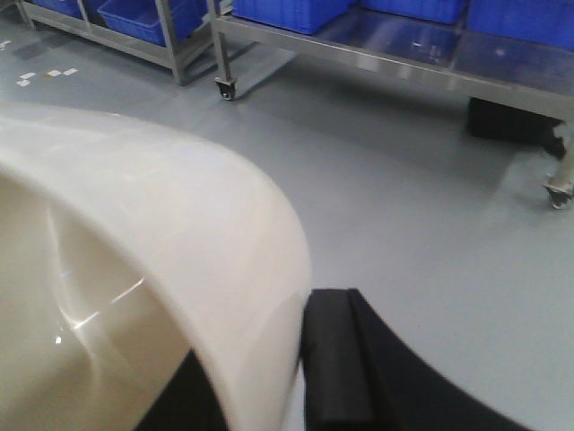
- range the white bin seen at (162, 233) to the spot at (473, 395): 1.13 m
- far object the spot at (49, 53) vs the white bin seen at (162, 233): the spot at (49, 53)
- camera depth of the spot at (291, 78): 2.07 m
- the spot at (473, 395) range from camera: 1.02 m
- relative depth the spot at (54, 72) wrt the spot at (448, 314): 1.06 m
